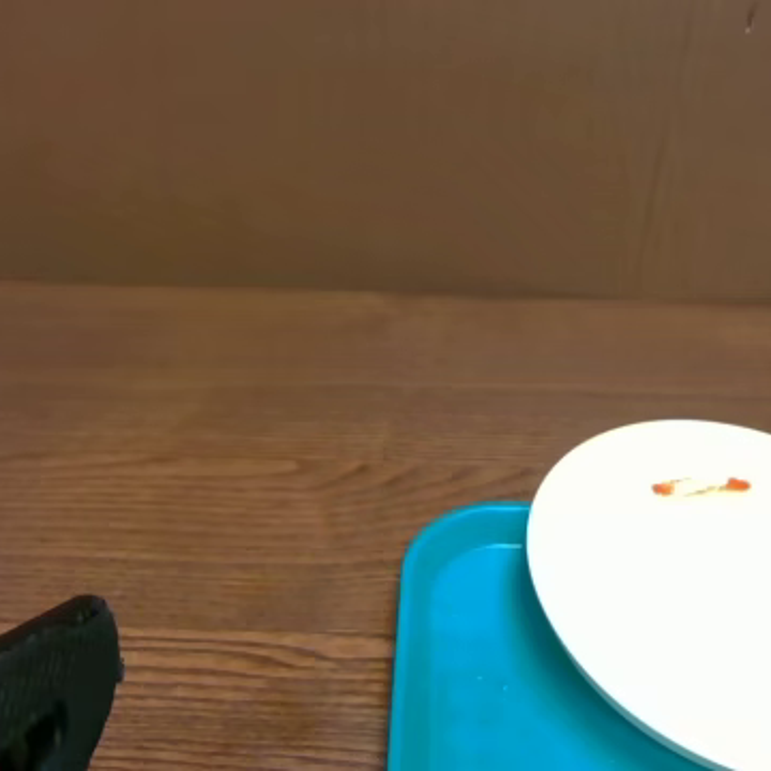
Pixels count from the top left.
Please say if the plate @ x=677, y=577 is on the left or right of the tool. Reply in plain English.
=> Measured against the claw, the plate @ x=677, y=577 lies right.
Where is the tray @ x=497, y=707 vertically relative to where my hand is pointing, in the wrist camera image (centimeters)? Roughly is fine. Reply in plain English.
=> The up/down move of the end effector in its own frame that lines it up with the tray is 16 cm down.
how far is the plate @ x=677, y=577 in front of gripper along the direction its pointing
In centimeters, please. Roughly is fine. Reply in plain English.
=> For the fingertips to be even with the plate @ x=677, y=577, the arm must advance 18 cm.
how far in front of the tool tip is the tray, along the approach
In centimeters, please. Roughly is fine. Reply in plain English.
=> The axial distance from the jaws to the tray is 11 cm.
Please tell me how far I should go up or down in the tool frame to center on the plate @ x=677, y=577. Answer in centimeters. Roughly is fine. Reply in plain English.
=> For the arm to point straight at the plate @ x=677, y=577, its up/down shift in the gripper's own frame is 15 cm down.
